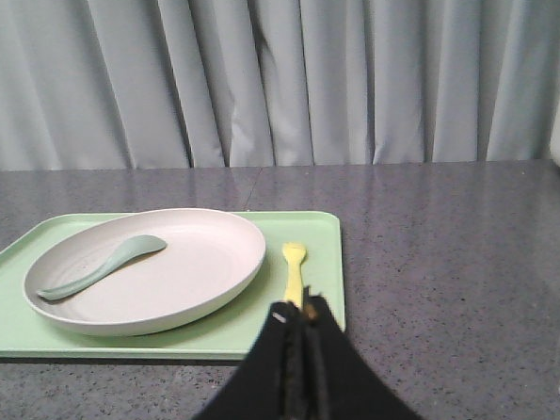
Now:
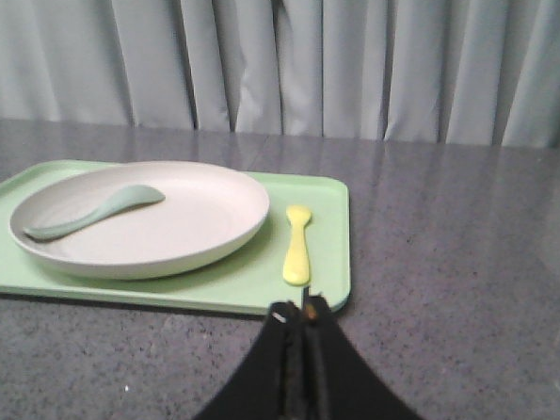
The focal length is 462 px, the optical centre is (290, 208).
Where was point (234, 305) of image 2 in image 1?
[239, 354]
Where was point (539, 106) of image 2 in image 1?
[519, 120]
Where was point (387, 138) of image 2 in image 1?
[375, 162]
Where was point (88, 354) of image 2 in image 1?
[107, 413]
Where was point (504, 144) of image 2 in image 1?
[489, 159]
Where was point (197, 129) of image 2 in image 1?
[192, 167]
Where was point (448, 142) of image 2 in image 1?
[434, 161]
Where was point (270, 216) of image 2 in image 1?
[268, 255]
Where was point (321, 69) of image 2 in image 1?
[307, 100]
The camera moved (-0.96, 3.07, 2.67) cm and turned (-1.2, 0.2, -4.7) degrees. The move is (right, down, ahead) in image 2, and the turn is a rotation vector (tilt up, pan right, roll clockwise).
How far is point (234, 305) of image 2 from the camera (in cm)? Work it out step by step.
Same point in image 1: (239, 354)
Lens distortion: small
With the camera's turn undone = (239, 354) rotated by (1.2, -0.2, 4.7) degrees = (226, 339)
Parallax in y = 339 − 305 = 34 px
Pixels from centre = 339 − 208 = 131 px
Depth = (focal length × move down − pixels from centre × move ahead) ÷ parallax = (462 × 3.07 − 131 × 2.67) ÷ 34 = (1418.34 − 349.77) ÷ 34 = 1068.57 ÷ 34 = 31.4 cm
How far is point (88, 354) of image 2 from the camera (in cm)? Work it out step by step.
Same point in image 1: (107, 413)
Lens distortion: small
With the camera's turn undone = (107, 413) rotated by (1.2, -0.2, 4.7) degrees = (91, 386)
Parallax in y = 386 − 354 = 32 px
Pixels from centre = 386 − 208 = 178 px
Depth = (focal length × move down − pixels from centre × move ahead) ÷ parallax = (462 × 3.07 − 178 × 2.67) ÷ 32 = (1418.34 − 475.26) ÷ 32 = 943.08 ÷ 32 = 29.5 cm
